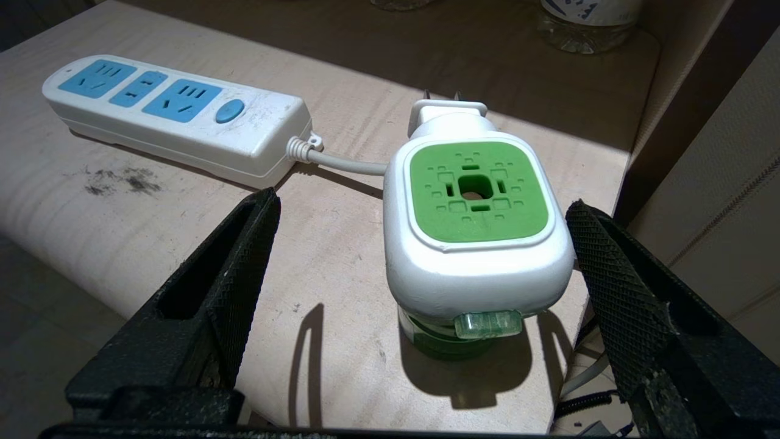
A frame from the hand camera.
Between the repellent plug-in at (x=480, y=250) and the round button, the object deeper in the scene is the round button.
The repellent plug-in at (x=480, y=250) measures 5cm across.
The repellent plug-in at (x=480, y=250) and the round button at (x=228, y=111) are 18cm apart.
